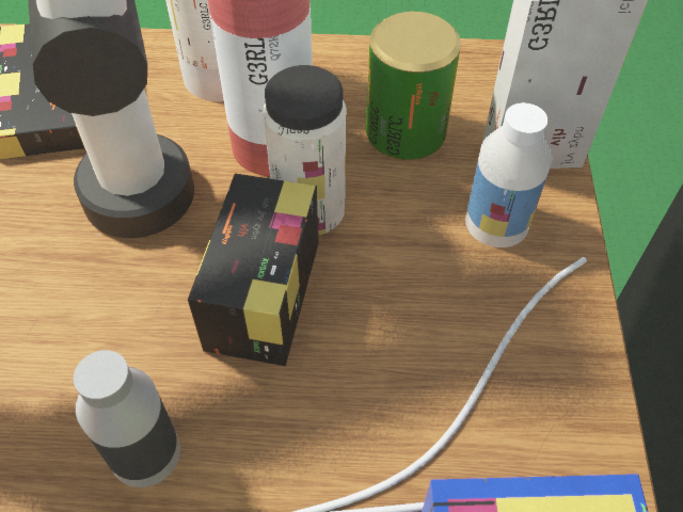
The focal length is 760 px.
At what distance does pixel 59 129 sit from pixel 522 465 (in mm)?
474

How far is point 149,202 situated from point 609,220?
4.016ft

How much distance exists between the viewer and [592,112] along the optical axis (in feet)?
2.039

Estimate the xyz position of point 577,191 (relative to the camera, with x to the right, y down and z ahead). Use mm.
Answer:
(207, -56, 661)

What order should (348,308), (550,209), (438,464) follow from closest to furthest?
(438,464) → (348,308) → (550,209)

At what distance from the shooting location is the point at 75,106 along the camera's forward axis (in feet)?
1.678

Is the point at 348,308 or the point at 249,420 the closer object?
the point at 249,420

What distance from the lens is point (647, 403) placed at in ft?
3.449

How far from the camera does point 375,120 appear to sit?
2.158 ft

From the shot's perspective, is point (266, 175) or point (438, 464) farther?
point (266, 175)

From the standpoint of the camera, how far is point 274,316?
0.503 meters

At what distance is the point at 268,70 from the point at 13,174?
26.3cm

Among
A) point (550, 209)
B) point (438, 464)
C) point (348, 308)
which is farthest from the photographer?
point (550, 209)

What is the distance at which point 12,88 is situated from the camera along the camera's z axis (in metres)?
0.692

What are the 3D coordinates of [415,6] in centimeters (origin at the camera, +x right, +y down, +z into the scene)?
(19.7, -66.3, 201.2)

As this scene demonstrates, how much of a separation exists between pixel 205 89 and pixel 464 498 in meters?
0.456

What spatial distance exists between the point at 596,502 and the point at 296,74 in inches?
13.48

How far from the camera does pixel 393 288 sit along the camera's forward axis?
1.975 ft

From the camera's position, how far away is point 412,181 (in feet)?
2.188

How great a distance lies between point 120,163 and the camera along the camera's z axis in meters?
0.581

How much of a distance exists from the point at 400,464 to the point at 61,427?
0.240 m

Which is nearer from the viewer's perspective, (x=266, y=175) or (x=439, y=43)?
(x=439, y=43)

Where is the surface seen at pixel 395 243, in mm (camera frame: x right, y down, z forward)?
(45, -10, 628)
